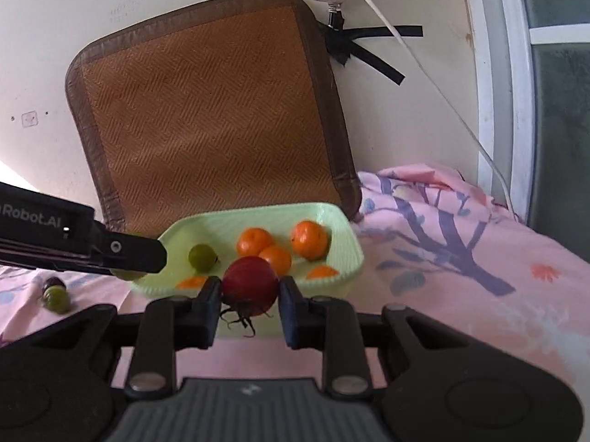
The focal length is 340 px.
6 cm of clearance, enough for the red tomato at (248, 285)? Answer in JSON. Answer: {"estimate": true}
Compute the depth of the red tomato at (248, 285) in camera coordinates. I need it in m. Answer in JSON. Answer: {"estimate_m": 0.135}
